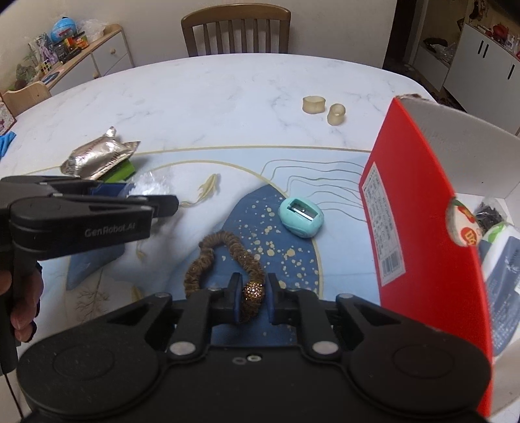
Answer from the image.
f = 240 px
1. Suppose the small gold glittery ball @ (250,294) and the gold wrapper @ (91,160) traded spots. Would the small gold glittery ball @ (250,294) then be nearer the camera than the gold wrapper @ (91,160)?
no
2. If a function returns true when its first argument is farther from the camera, does `check(the small gold glittery ball @ (250,294), the gold wrapper @ (91,160))` return true?
no
3. If the wrist camera rolled 180 degrees about its lens axis, on which side of the teal sharpener @ (300,215) would the gold wrapper @ (91,160) appear, right or left?
right
4. To tow the gold wrapper @ (91,160) over to the teal sharpener @ (300,215), which way should the robot drag it, right or left?
right
